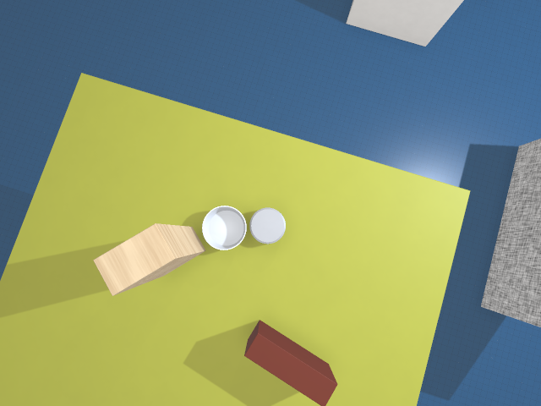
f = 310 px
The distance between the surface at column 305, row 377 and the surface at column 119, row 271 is 16.4 inches.
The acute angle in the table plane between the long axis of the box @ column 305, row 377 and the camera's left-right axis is 32°.
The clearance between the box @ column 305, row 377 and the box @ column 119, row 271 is 8.2 inches.
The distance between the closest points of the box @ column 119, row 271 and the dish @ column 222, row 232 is 0.8 inches.
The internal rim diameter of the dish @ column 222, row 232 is 3.9 inches.
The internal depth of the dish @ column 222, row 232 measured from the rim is 1.3 inches.
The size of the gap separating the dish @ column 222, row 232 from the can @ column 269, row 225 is 0.3 inches.
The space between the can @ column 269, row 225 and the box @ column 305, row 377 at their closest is 7.1 inches.
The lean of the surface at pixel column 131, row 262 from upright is 90°.
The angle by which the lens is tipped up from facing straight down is 6°.
